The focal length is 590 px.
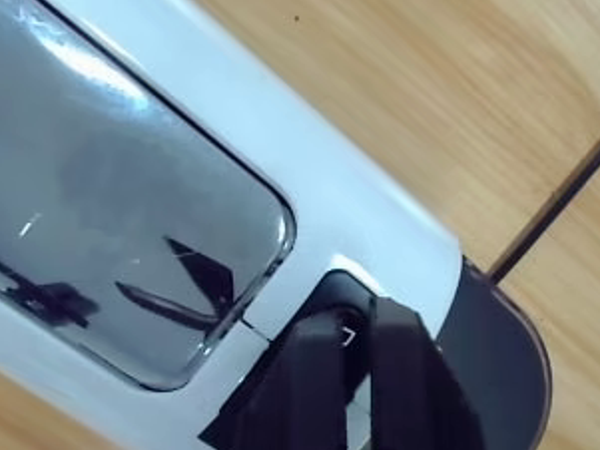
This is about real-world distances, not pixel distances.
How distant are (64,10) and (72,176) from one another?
3.1cm

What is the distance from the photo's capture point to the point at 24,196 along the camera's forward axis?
0.120m

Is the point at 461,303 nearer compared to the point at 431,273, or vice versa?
the point at 431,273

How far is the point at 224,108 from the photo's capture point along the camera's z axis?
0.131 meters

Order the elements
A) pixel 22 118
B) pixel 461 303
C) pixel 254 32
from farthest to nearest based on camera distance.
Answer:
pixel 254 32 > pixel 461 303 > pixel 22 118

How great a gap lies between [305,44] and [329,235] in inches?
9.57

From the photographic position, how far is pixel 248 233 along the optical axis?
12.4 centimetres

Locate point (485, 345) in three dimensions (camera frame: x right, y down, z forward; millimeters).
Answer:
(59, 38, 182)

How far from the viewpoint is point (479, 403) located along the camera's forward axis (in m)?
0.182

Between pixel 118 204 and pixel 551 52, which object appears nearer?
pixel 118 204

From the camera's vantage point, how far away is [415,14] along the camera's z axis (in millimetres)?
357

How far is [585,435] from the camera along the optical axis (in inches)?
14.31

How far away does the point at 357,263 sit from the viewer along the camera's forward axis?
12.9 cm

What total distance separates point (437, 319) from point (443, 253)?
0.060 feet

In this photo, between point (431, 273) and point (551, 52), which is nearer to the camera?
point (431, 273)

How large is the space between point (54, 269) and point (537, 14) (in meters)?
0.332

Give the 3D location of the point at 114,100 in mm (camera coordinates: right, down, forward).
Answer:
(-35, -23, 124)

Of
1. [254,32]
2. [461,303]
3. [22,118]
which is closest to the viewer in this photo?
[22,118]

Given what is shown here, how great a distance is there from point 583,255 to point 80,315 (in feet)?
1.078

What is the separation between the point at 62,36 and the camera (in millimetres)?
124

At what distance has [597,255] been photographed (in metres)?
0.365

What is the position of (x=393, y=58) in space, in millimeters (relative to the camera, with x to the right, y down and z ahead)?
(53, -92, 356)
